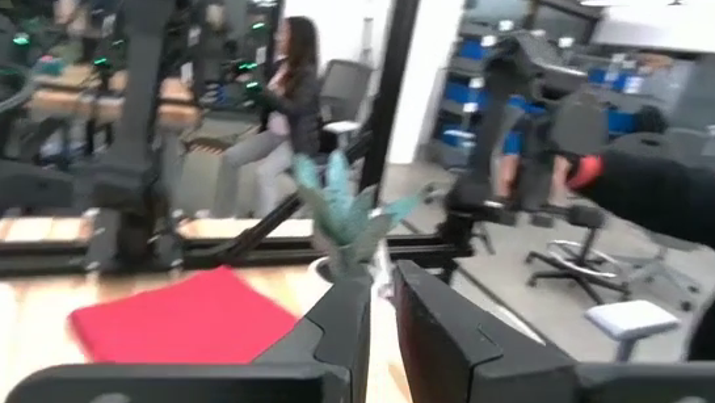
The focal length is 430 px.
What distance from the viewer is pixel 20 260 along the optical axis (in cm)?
55.2

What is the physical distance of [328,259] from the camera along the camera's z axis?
557 millimetres

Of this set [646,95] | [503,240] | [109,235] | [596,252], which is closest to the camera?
[109,235]

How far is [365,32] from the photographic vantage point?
4.952 meters

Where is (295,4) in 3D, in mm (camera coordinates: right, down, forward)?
(-674, -2136, 4597)

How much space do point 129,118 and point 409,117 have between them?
4719mm

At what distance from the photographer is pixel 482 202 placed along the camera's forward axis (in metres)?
0.849

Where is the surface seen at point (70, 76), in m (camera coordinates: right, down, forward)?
(-1.286, -0.558, 1.838)

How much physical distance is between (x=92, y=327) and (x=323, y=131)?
2117 millimetres

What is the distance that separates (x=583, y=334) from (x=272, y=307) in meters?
2.335

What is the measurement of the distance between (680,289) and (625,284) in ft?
1.734

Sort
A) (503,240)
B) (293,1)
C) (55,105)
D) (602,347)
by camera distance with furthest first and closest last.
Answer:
1. (293,1)
2. (503,240)
3. (602,347)
4. (55,105)

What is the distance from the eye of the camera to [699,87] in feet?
15.334

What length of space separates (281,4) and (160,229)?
4429 mm

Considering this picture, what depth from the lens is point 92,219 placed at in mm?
707

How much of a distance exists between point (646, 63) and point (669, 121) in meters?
0.774

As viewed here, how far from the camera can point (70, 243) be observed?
1.996ft

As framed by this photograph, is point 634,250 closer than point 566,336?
No

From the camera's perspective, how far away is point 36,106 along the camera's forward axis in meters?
1.505

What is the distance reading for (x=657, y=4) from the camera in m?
5.026

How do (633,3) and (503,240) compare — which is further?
(633,3)

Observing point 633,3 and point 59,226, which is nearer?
point 59,226

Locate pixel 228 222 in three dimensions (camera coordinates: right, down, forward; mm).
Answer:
(-250, 41, 815)
